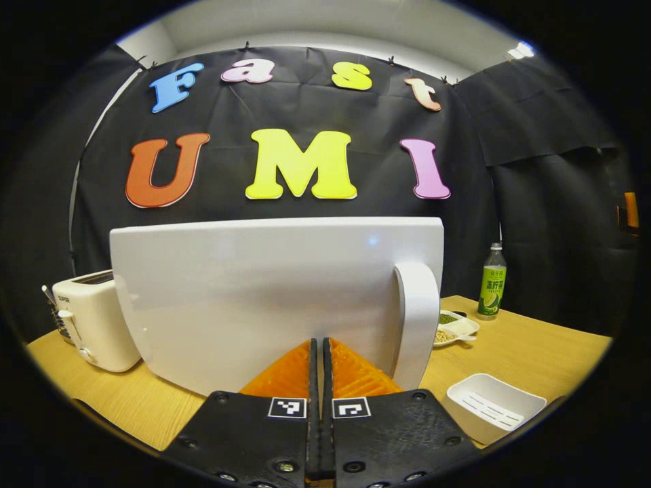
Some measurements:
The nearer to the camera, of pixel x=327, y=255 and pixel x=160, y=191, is pixel x=327, y=255.
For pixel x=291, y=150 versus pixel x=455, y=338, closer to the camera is pixel x=455, y=338.
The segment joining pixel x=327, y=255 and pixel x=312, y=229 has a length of 2 centimetres.
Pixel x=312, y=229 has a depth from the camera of 13 centimetres.
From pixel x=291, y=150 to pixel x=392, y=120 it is 44 centimetres.
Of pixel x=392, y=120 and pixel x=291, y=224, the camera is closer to pixel x=291, y=224.
